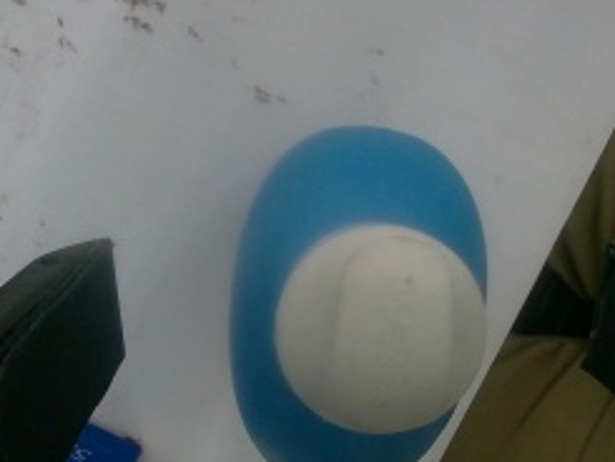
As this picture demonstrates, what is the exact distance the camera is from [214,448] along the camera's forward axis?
10.95 inches

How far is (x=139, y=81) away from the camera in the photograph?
262 millimetres

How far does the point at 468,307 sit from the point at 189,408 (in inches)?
8.91

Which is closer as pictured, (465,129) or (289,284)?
(289,284)

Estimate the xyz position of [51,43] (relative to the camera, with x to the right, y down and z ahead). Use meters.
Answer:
(-0.124, -0.091, 0.260)

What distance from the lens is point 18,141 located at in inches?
10.36

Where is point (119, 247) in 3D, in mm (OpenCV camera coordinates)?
(-93, 8, 269)

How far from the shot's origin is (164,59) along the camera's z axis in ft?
0.859

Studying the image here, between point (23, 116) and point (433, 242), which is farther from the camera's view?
point (23, 116)

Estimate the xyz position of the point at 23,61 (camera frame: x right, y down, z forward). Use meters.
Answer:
(-0.138, -0.082, 0.260)

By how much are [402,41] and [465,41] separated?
0.101 feet

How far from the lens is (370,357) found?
0.081 m

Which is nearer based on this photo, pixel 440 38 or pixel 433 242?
pixel 433 242

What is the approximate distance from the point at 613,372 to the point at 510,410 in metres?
0.369

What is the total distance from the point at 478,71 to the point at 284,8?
0.324 ft

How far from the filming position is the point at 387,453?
0.098m

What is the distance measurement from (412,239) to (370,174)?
0.021 m

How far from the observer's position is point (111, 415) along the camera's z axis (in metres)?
0.275

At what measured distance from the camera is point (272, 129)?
266 millimetres

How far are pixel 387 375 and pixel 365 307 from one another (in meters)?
0.011

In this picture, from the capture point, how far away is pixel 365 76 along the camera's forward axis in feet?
0.869
